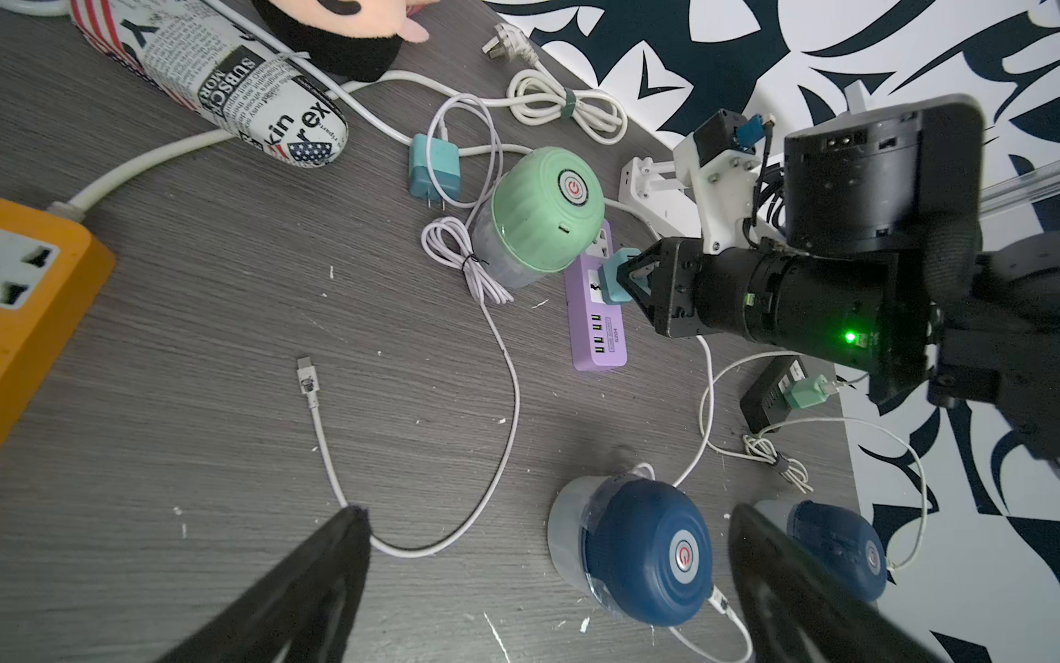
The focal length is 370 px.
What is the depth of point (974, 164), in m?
0.139
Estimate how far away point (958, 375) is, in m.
0.153
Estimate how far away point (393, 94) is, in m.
0.349
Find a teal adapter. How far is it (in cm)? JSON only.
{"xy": [443, 150], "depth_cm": 33.3}
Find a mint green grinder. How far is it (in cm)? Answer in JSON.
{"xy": [542, 212], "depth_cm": 26.9}
